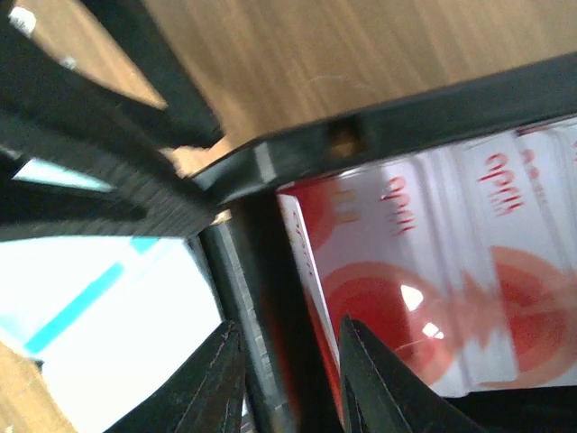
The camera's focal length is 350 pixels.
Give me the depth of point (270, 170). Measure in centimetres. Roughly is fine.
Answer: about 6 cm
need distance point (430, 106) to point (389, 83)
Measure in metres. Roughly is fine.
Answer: about 0.08 m
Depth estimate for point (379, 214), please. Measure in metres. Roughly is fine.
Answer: about 0.10 m
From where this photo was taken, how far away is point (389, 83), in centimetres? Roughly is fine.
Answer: about 13 cm
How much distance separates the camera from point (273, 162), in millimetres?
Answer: about 63 mm
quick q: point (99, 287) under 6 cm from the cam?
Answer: no
